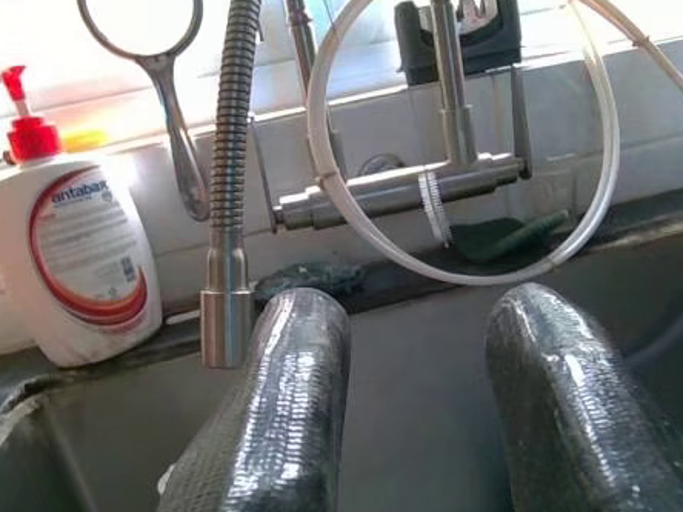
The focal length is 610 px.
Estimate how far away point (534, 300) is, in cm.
9.0
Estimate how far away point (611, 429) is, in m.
0.065
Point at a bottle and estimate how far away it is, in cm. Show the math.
Location: (73, 256)
Edge pixels: (6, 71), (110, 355)
Span in the image = √((110 - 6)² + (355 - 71)²) = 302 px
True span ≈ 19.1 cm
Depth = focal length · true span / span in the image = 610 · 19.1 / 302 = 38.6 cm
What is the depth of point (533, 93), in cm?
47.4
